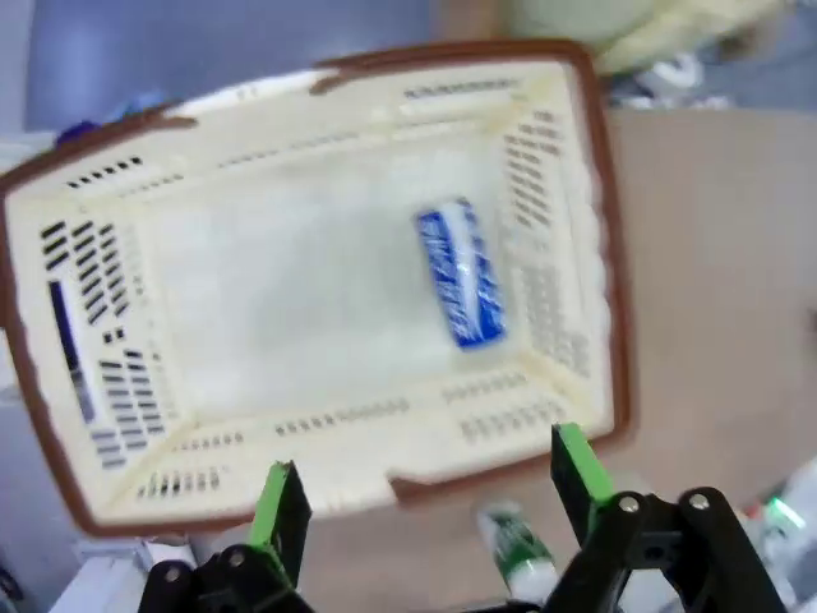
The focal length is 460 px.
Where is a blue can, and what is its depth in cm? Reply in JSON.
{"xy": [462, 277], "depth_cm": 42.1}
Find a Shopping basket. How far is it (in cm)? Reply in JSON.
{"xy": [613, 256], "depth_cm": 24.2}
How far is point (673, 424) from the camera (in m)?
0.513
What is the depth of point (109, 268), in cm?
31.7
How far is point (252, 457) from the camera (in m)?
0.334
